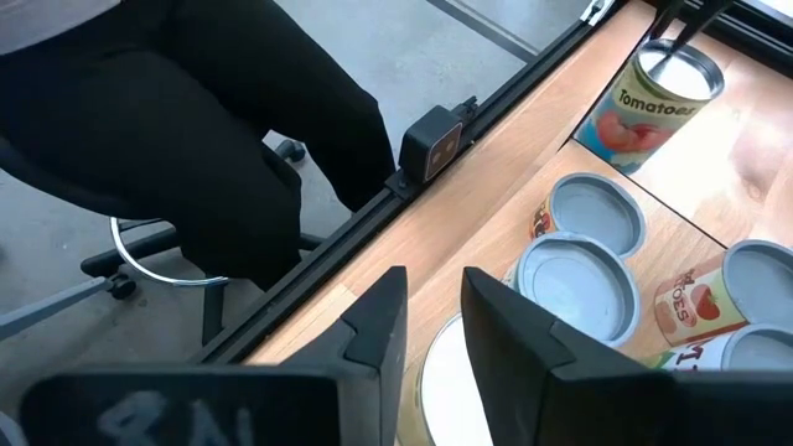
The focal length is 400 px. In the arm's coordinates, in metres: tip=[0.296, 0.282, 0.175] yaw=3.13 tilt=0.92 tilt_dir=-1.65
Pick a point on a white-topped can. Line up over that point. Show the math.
White-topped can: pixel (445, 390)
Where the gripper would land: (386, 395)
Error right in the image: about 0.010 m
Error up in the image: about -0.019 m
Image right, in the arm's axes = (cos(yaw), sin(yaw)) = (cos(3.13), sin(3.13)) = (-1.000, 0.012)
Image up, in the arm's axes = (-sin(yaw), cos(yaw)) = (-0.012, -1.000)
Move = error right * image right + error up * image up = 0.010 * (-1.000, 0.012) + (-0.019) * (-0.012, -1.000) = (-0.010, 0.019) m
Goal = tip + move = (0.296, 0.282) + (-0.010, 0.019) = (0.286, 0.301) m
Distance to move = sqrt((-0.010)^2 + 0.019^2) = 0.021 m
Lined up already (within 0.02 m)? 0.021 >= 0.02, so no
